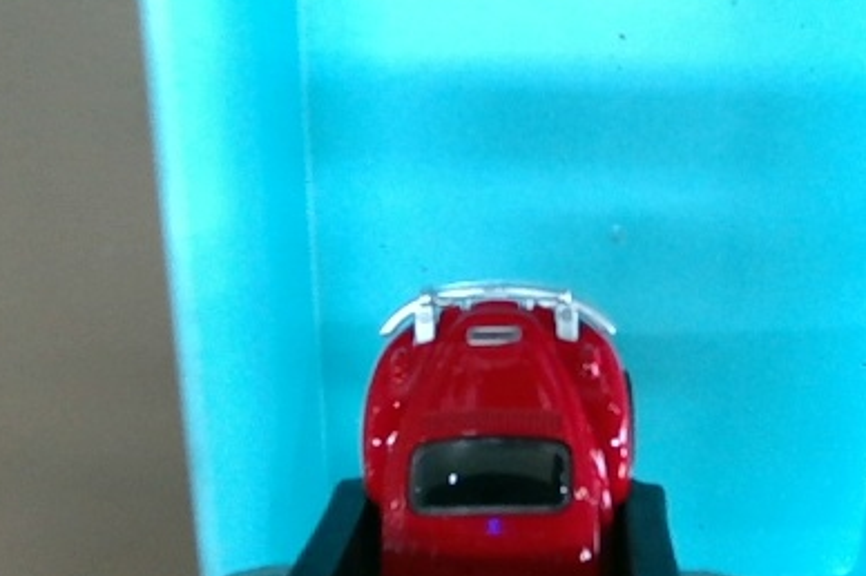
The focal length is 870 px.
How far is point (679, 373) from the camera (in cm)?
33.2
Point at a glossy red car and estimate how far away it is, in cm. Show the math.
Location: (498, 452)
Edges: (382, 517), (612, 517)
Size in the image = 612 − 382 = 230 px
Actual size ≈ 3.5 cm
Depth = focal length × actual size ÷ size in the image = 870 × 3.5 ÷ 230 = 13.2 cm
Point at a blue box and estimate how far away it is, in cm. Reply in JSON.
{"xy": [742, 14], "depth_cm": 29.6}
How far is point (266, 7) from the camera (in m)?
0.258
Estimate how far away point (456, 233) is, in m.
0.311
